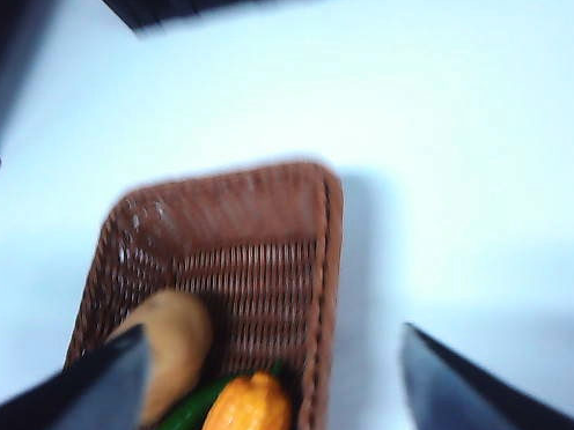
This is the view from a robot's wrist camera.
Which is closer: pixel x=421, y=17, pixel x=98, y=188?
pixel x=421, y=17
How far back from the lens is pixel x=346, y=205? Answer in inches. Digits only.
15.2
Which one is closer to the lens, pixel x=433, y=412 or pixel x=64, y=171, in this image?
pixel x=433, y=412
Kindly provide the distance between pixel x=523, y=369 and pixel x=421, y=17. Answer in inches. Digits only.
11.1
Who is nearer to the camera, pixel x=76, y=111 or pixel x=523, y=369?
pixel x=523, y=369
